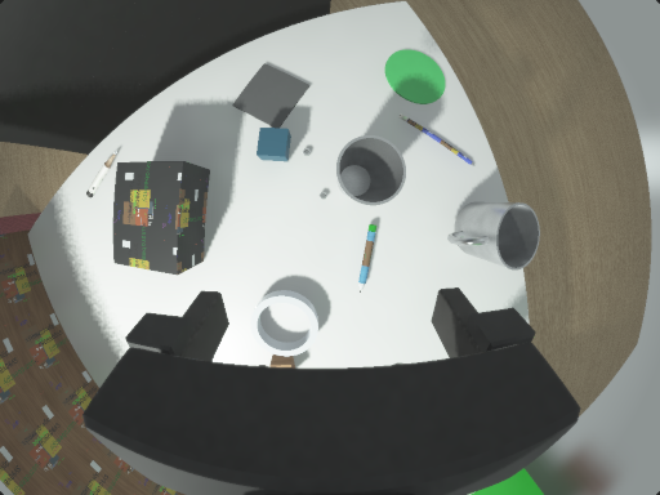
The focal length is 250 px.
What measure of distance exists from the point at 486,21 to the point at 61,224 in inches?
98.30

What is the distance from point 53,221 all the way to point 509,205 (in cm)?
79.5

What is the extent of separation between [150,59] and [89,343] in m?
0.720

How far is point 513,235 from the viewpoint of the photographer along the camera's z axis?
1.017 feet

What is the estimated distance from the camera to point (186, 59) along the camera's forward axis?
20.56 inches

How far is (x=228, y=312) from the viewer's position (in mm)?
354

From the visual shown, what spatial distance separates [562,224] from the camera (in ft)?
4.521

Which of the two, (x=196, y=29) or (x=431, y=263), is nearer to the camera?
(x=431, y=263)

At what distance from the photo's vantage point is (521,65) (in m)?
1.165

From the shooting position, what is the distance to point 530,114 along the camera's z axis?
1232 millimetres

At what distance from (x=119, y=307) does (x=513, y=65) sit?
2380 mm

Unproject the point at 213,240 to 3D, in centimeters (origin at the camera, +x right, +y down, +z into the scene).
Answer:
(-16.5, -1.0, 33.5)

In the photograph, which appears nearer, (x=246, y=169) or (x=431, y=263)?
(x=246, y=169)

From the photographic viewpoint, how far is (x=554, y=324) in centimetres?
152.1

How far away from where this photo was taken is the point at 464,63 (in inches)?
45.72

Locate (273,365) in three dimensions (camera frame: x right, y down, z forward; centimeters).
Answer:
(-8.2, 17.1, 33.8)
